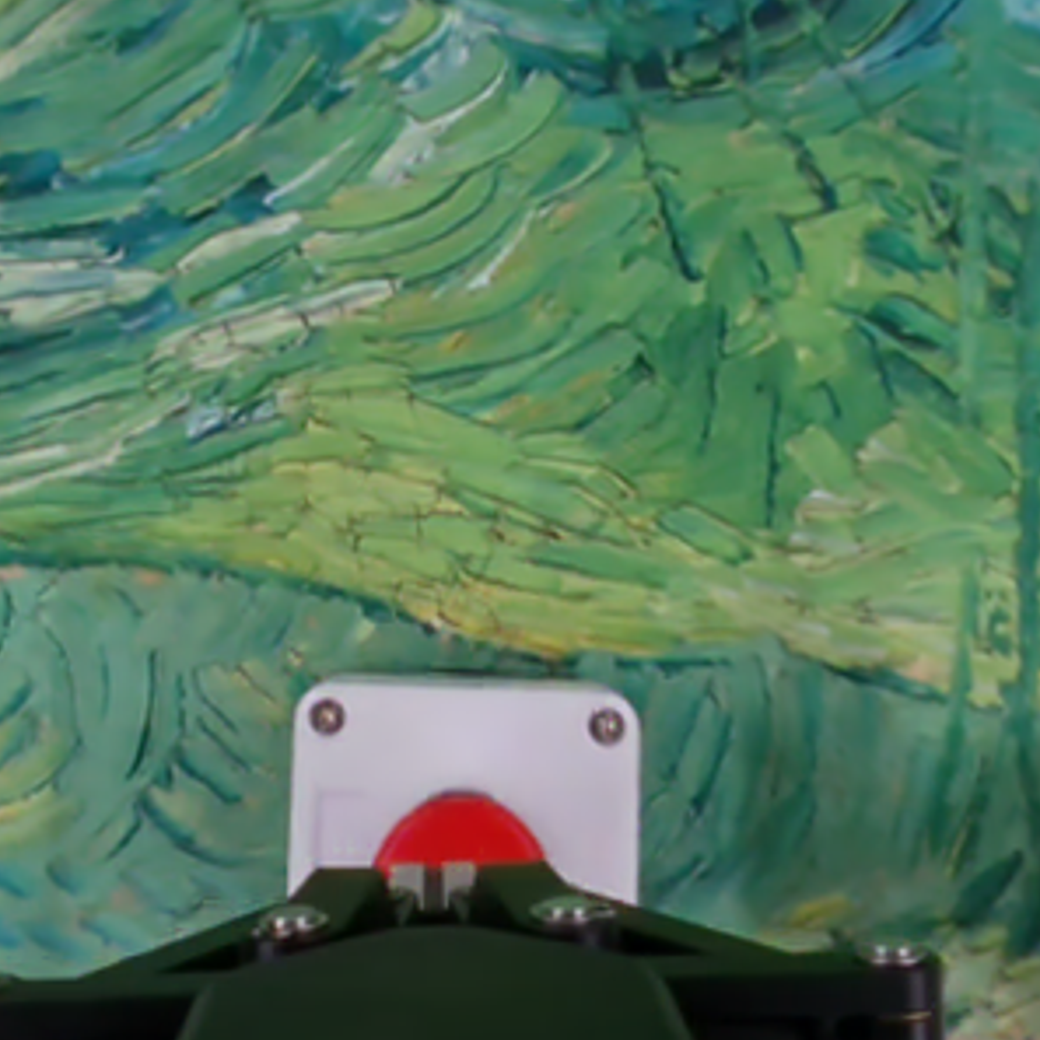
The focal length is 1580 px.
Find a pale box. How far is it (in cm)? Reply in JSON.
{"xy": [463, 754], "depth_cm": 32.5}
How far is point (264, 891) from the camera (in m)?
0.391
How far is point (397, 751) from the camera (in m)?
0.325
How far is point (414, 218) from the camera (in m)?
0.400
